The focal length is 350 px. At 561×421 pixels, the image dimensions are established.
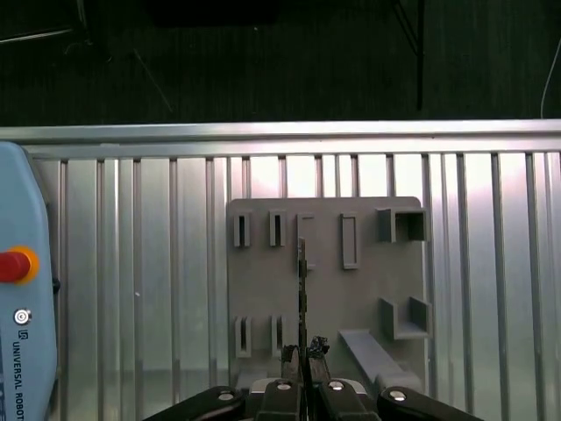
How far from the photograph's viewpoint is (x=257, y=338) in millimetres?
366

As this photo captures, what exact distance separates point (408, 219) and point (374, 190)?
4.7 centimetres

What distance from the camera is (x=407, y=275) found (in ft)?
1.218

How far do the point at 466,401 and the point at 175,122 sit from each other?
42.28 inches

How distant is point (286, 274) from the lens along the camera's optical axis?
36.8 centimetres

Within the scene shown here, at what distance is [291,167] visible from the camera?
378mm

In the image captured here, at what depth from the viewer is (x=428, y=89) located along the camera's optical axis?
45.83 inches

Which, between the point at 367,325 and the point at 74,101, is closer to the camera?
the point at 367,325

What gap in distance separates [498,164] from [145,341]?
1.419 feet

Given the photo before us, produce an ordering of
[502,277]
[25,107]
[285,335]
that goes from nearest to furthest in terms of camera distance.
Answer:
[285,335] → [502,277] → [25,107]

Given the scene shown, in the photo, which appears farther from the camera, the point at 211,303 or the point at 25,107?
the point at 25,107

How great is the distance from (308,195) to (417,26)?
95.9 centimetres

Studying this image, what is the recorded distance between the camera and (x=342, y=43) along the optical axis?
1.166 metres

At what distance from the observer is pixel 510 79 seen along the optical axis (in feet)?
3.865

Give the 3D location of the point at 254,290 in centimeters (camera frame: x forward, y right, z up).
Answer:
(36.7, -2.6, -8.0)

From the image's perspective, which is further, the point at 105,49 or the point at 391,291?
the point at 105,49

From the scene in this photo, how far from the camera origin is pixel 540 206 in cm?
38.4

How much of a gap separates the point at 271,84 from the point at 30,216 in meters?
0.952

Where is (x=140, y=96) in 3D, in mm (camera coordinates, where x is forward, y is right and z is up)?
(1148, -459, 393)

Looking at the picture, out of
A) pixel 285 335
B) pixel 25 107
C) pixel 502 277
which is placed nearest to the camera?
pixel 285 335

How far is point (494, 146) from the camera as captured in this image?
384 millimetres

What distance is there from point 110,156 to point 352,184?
26.5 centimetres

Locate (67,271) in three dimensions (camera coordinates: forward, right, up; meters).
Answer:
(0.371, -0.228, -0.061)
